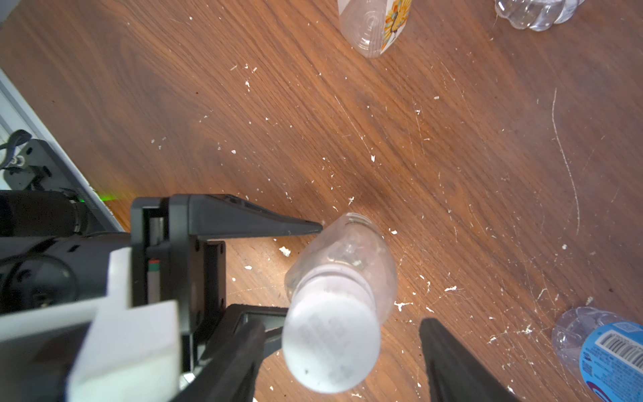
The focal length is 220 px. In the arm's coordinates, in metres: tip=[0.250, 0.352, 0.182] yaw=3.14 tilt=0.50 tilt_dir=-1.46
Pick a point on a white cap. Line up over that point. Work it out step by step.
White cap: at (333, 367)
Going straight down, the gripper lands at: (334, 331)
Error right in the picture ≈ 0.001 m
Error up in the picture ≈ -0.008 m
Picture right, in the arm's axes = (cos(yaw), sin(yaw)) = (cos(3.14), sin(3.14)) = (-1.000, 0.002)
Picture up, in the arm's axes = (-sin(yaw), cos(yaw)) = (-0.002, -1.000)
Move = error right * picture right + error up * picture up = 0.001 * (-1.000, 0.002) + (-0.008) * (-0.002, -1.000) = (-0.001, 0.008) m
Target = tip + move = (0.250, 0.352) + (-0.001, 0.008) = (0.249, 0.360) m
Length of the move = sqrt((-0.001)^2 + 0.008^2) = 0.008 m
Lined up before the move (within 0.02 m)? 0.008 < 0.02, so yes
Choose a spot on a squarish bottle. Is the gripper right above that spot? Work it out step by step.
Squarish bottle: at (371, 20)
Going straight down, the gripper lands at: (334, 331)
Error right in the picture ≈ 0.027 m
Error up in the picture ≈ 0.210 m
Picture right, in the arm's axes = (cos(yaw), sin(yaw)) = (cos(3.14), sin(3.14)) = (-1.000, 0.002)
Picture up, in the arm's axes = (-sin(yaw), cos(yaw)) = (-0.002, -1.000)
Move = error right * picture right + error up * picture up = 0.027 * (-1.000, 0.002) + 0.210 * (-0.002, -1.000) = (-0.027, -0.210) m
Target = tip + move = (0.250, 0.352) + (-0.027, -0.210) = (0.223, 0.142) m
Length of the move = sqrt((-0.027)^2 + (-0.210)^2) = 0.212 m
Lined up (within 0.02 m)? 0.212 >= 0.02, so no
